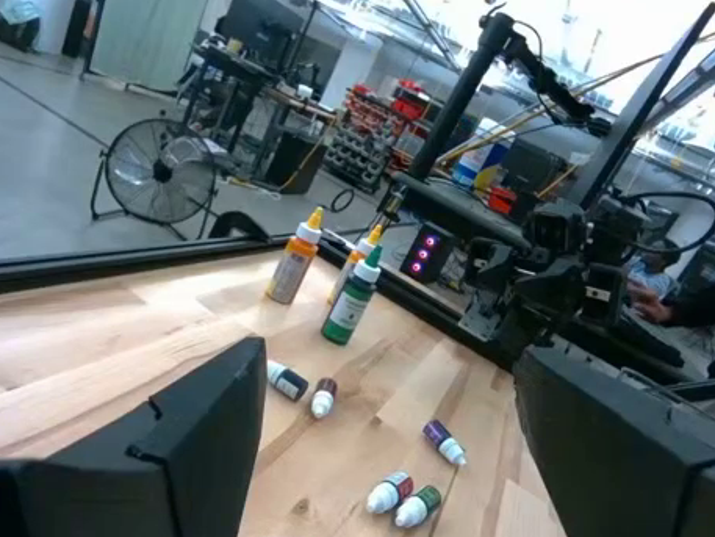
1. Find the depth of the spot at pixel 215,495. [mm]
It's about 72 mm away.
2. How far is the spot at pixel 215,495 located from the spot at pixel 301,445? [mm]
Roughly 331 mm in a straight line.
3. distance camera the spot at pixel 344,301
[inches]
Maybe 22.6 in.
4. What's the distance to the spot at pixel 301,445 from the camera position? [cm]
Maybe 38.6 cm.
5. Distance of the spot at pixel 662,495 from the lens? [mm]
It's about 66 mm away.
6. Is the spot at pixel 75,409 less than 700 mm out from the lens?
Yes
